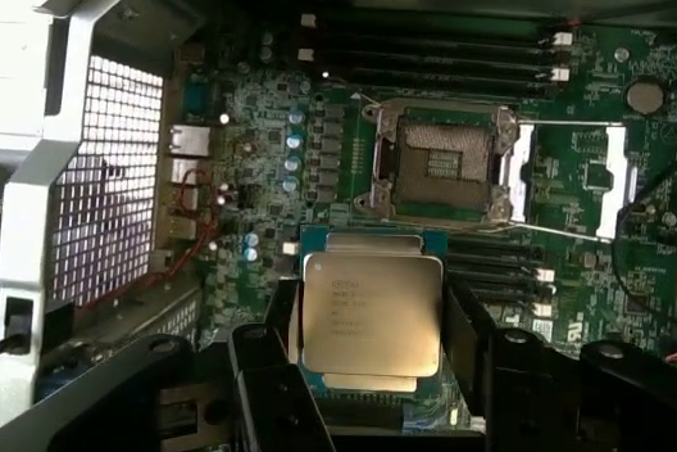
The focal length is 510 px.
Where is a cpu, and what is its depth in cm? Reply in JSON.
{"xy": [372, 313], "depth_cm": 14.1}
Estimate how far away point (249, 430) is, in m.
0.07
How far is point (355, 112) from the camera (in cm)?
31.8
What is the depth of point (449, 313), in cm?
13.9
